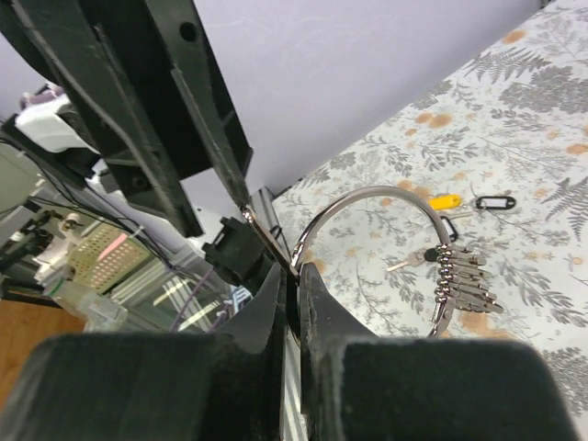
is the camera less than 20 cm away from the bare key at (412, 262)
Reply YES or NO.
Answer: NO.
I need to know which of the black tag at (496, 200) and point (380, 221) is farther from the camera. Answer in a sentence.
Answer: Of the black tag at (496, 200) and point (380, 221), the more distant from the viewpoint is point (380, 221).
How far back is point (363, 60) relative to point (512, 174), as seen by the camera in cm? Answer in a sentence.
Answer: Behind point (512, 174), at a greater camera distance, sits point (363, 60), by 24.0 cm.
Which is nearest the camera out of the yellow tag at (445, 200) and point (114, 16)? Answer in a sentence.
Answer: Out of the yellow tag at (445, 200) and point (114, 16), closest to the camera is point (114, 16).
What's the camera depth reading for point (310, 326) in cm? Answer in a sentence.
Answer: In this image, the depth of point (310, 326) is roughly 8.4 cm.
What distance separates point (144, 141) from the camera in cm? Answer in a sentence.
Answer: The distance between the lens and point (144, 141) is 13.1 cm.
